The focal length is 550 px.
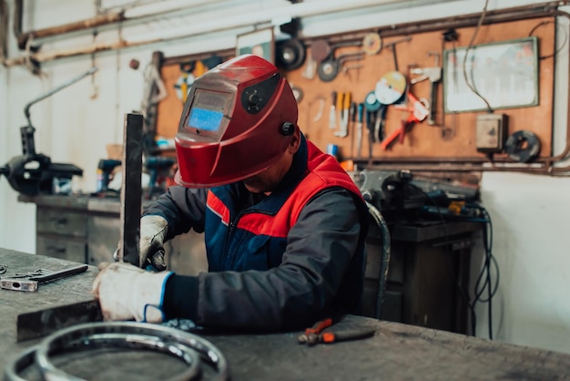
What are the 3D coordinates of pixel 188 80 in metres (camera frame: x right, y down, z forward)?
(-0.63, -0.72, 3.62)

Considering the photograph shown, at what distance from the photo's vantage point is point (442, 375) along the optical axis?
0.88 meters

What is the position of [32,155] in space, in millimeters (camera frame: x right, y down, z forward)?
(-1519, -211, 3334)

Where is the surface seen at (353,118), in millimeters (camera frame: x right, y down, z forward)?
(366, -381, 2953)

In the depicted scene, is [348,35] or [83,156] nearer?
[348,35]

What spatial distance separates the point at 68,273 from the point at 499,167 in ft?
6.31

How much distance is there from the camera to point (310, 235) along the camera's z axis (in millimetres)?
1168

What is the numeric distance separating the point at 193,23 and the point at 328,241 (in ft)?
9.71

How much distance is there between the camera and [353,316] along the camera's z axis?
1203 millimetres

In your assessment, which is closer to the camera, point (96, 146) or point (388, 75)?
point (388, 75)

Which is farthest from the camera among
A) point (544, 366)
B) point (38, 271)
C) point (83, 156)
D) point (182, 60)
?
point (83, 156)

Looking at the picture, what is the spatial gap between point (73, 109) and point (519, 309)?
3596 mm

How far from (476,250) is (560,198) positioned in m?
0.44

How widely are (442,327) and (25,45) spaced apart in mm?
4136

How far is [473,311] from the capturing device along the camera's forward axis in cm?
263

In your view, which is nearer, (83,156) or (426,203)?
(426,203)

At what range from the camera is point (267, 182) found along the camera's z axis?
4.55 ft

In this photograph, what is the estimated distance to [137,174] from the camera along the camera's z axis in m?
1.20

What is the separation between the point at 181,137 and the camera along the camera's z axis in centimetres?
124

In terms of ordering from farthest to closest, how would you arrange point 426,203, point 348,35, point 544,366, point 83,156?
point 83,156
point 348,35
point 426,203
point 544,366

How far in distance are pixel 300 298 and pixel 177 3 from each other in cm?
302

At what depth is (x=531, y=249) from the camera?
252 centimetres

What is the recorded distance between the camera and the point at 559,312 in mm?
2461
